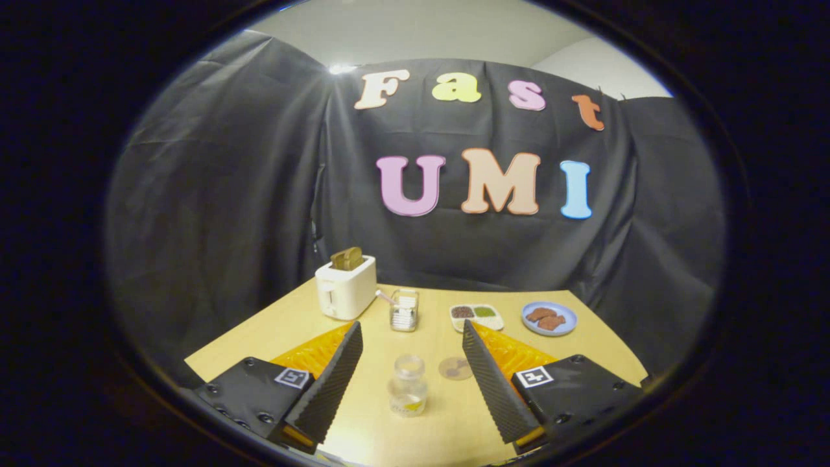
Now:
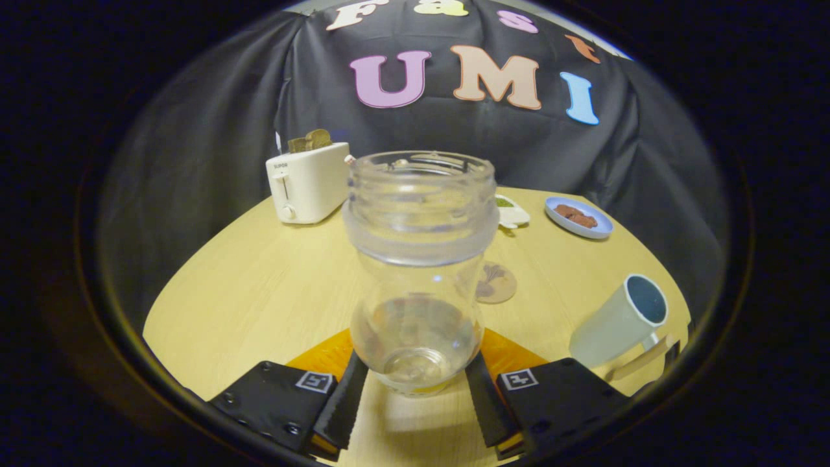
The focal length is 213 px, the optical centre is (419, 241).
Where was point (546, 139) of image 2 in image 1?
[538, 242]
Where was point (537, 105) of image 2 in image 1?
[534, 209]
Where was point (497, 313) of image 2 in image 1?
[457, 390]
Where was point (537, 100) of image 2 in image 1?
[534, 204]
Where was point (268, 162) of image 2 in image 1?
[317, 274]
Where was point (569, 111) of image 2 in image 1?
[563, 209]
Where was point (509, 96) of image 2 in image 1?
[510, 204]
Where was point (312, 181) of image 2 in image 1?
[350, 294]
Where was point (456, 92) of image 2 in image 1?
[464, 205]
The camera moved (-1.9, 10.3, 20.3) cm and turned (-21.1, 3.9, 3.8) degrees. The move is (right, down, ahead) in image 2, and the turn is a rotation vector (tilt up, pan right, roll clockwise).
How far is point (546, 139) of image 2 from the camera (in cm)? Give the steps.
Same point in image 1: (538, 242)
Lens distortion: too large to triangulate
Depth by eye ~ 60.9 cm
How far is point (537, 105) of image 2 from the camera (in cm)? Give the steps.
Same point in image 1: (534, 209)
Lens distortion: too large to triangulate
Depth by eye ~ 53.1 cm
